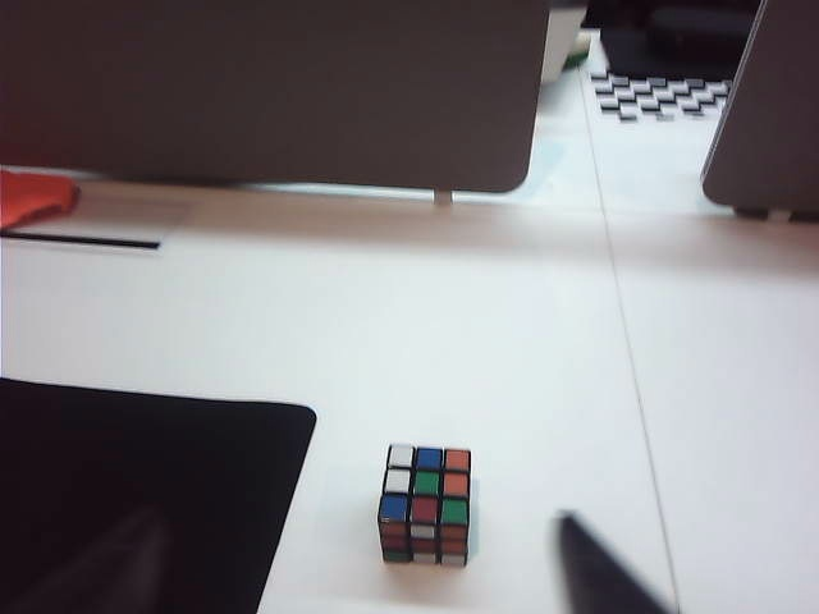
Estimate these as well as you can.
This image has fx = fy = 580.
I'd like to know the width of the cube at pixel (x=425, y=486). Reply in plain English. Measured across, the cube at pixel (x=425, y=486) comes to 0.056 m.
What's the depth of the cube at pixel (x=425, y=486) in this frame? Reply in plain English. From where the picture was taken, the cube at pixel (x=425, y=486) is about 0.382 m away.
